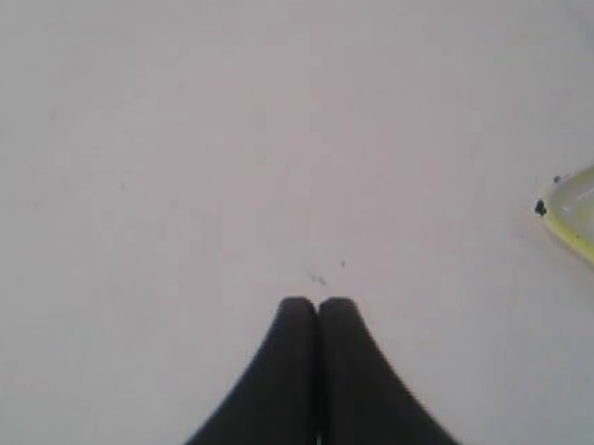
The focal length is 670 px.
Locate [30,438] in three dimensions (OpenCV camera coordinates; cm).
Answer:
(-11.0, 8.9, 29.2)

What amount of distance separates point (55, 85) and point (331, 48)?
0.697ft

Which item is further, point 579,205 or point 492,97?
point 492,97

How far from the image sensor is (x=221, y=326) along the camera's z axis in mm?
322

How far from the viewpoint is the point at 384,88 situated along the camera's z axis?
457 millimetres

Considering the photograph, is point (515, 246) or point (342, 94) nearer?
point (515, 246)

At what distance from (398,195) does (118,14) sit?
355 millimetres

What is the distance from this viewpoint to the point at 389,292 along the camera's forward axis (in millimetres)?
325

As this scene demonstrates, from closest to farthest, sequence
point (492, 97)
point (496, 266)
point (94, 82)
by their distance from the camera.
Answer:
point (496, 266) → point (492, 97) → point (94, 82)

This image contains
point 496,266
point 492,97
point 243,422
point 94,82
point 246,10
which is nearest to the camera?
point 243,422

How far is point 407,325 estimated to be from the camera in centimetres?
31.0

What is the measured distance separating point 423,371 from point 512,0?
36.1 cm

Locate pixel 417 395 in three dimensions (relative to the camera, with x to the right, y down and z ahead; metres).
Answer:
(0.050, 0.071, 0.284)

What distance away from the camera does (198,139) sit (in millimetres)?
436

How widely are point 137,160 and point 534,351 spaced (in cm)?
26.2

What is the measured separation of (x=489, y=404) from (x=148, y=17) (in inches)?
17.68

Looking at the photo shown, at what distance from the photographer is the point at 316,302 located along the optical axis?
325 millimetres

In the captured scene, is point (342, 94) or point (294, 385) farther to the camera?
point (342, 94)

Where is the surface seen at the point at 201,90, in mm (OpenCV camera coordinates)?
(-69, -95, 482)

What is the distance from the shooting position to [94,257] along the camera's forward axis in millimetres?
368

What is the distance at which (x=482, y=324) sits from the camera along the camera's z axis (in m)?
0.306

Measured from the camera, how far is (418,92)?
0.448 meters

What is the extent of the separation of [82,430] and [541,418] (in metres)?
0.186
